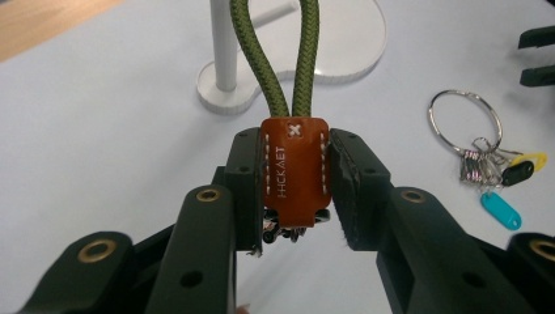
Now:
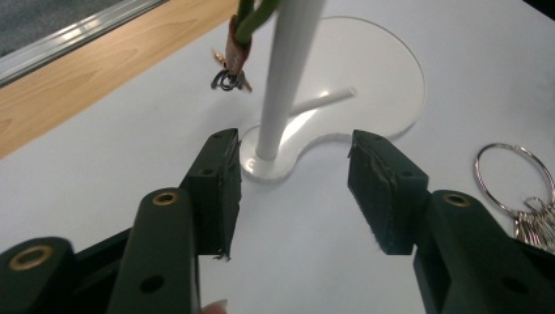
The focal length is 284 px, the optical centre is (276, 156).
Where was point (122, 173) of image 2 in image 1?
[81, 98]
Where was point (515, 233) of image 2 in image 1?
[460, 169]
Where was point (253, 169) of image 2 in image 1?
[211, 98]
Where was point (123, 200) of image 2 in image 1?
[81, 123]
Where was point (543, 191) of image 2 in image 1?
[490, 132]
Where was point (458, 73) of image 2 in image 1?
[420, 26]
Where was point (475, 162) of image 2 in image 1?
[430, 108]
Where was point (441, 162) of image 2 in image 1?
[397, 104]
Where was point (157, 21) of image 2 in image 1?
out of view
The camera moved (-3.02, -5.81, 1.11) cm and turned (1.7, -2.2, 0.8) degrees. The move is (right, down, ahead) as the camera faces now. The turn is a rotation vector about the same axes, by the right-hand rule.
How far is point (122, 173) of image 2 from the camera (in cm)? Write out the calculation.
Match in image 1: (81, 98)
Lens distortion: small
With the camera's turn undone = (81, 98) rotated by (-1.7, 2.2, -0.8) degrees = (97, 111)
Disparity in y = 111 - 173 = -62 px
Pixels from centre = 111 - 156 = -45 px
Depth = (focal length * move down - pixels from centre * move ahead) / disparity = (284 * (-5.81) - (-45) * 1.11) / (-62) = (-1650.04 - (-49.95)) / (-62) = -1600.09 / (-62) = 25.8 cm
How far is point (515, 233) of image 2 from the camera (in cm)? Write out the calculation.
Match in image 1: (460, 169)
Lens distortion: small
With the camera's turn undone = (460, 169) rotated by (-1.7, 2.2, -0.8) degrees = (476, 175)
Disparity in y = 175 - 233 = -58 px
Pixels from centre = 175 - 156 = 19 px
Depth = (focal length * move down - pixels from centre * move ahead) / disparity = (284 * (-5.81) - 19 * 1.11) / (-58) = (-1650.04 - 21.09) / (-58) = -1671.13 / (-58) = 28.8 cm
